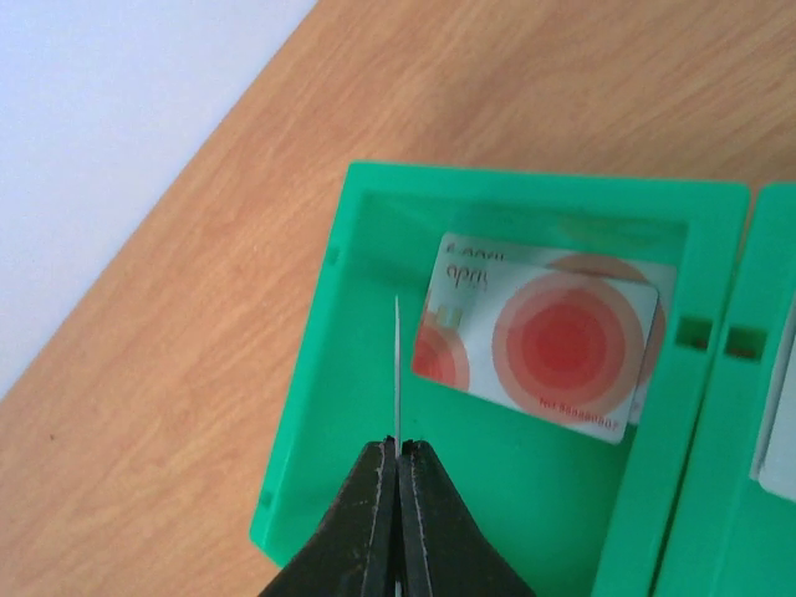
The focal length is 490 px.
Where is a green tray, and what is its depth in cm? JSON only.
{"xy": [578, 529], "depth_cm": 18.0}
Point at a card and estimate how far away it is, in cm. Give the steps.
Location: (545, 342)
Opposite edges: (425, 310), (641, 366)
Size in the image = sqrt((641 - 425)**2 + (366 - 310)**2) = 223 px
Actual size ~ 8.4 cm
Distance = focal length * actual size / size in the image = 490 * 8.4 / 223 = 18.5 cm
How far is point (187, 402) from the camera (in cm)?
33.5
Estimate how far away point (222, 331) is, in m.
0.33
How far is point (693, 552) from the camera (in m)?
0.10
